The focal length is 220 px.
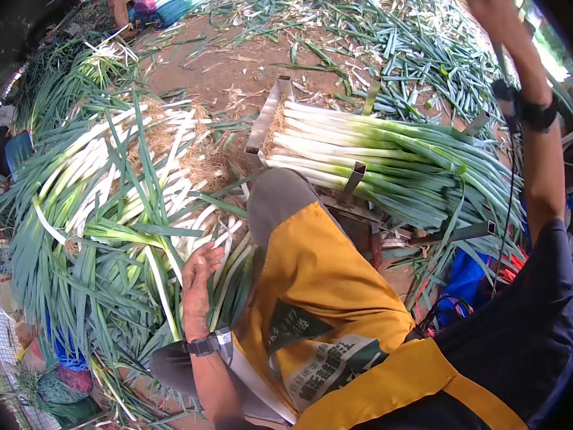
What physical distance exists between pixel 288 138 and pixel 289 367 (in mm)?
606

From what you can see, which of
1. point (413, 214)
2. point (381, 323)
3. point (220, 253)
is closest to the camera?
point (381, 323)

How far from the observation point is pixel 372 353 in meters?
0.295

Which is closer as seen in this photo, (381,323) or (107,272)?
(381,323)

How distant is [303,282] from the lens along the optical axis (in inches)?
14.66

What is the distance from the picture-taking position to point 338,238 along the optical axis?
1.253 ft

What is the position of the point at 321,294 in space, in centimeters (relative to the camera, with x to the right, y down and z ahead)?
(6.4, 14.0, 37.2)

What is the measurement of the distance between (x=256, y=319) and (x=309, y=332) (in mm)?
154

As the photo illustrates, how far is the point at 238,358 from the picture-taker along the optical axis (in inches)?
15.97

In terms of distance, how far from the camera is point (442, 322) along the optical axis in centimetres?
65.5

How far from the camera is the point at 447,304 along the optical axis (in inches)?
25.86

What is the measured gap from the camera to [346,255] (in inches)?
14.84

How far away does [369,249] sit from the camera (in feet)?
2.524

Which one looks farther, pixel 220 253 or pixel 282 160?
pixel 282 160

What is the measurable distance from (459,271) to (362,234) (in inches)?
19.25

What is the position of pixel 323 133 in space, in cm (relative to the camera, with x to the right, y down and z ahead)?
(11.9, -25.5, 65.3)

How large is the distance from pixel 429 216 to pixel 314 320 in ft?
1.404

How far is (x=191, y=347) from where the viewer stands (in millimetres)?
328

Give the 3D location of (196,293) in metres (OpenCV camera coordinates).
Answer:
(-0.160, 0.142, 0.354)

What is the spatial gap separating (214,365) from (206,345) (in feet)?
0.142

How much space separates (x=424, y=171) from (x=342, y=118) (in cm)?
29.4

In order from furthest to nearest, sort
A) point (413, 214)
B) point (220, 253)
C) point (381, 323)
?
point (413, 214)
point (220, 253)
point (381, 323)

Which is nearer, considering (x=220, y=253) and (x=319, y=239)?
(x=319, y=239)
